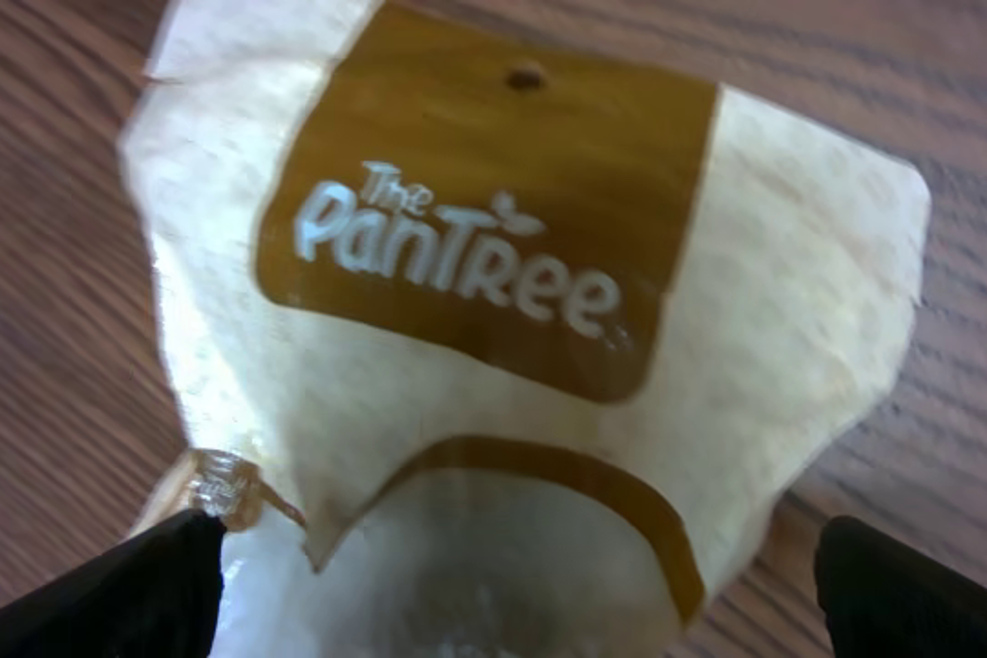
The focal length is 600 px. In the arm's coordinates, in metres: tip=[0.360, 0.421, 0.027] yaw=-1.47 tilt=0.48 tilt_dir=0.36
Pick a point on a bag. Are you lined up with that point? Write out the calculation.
Bag: at (536, 271)
Where the gripper would land: (554, 494)
Offset right in the image ≈ 0.000 m
Offset up in the image ≈ 0.043 m
Image right, in the arm's axes = (cos(yaw), sin(yaw)) = (cos(-1.47), sin(-1.47)) = (0.101, -0.995)
Image up, in the arm's axes = (-sin(yaw), cos(yaw)) = (0.995, 0.101)
Move = offset right * image right + offset up * image up = 0.000 * (0.101, -0.995) + 0.043 * (0.995, 0.101) = (0.043, 0.004) m
Target = tip + move = (0.360, 0.421) + (0.043, 0.004) = (0.403, 0.425) m
Distance to move = sqrt(0.043^2 + 0.004^2) = 0.043 m
Lined up (within 0.02 m)? 0.043 >= 0.02, so no
